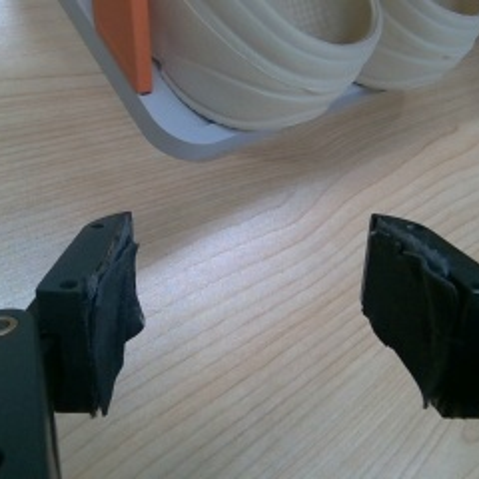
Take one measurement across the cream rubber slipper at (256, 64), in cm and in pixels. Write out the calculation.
Physical span ≈ 8.0 cm
Edge pixels: (162, 64), (362, 64)
Span in pixels = 362 - 162 = 200 px
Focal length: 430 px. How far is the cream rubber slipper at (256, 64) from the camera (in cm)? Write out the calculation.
Distance = focal length × physical span / span in pixels = 430 × 8.0 / 200 = 17.2 cm
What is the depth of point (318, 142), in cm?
22.6
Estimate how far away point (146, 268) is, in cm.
16.1
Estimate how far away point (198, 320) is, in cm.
16.0
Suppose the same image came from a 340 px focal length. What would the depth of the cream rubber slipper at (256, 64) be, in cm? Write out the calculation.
Distance = focal length × physical span / span in pixels = 340 × 8.0 / 200 = 13.6 cm
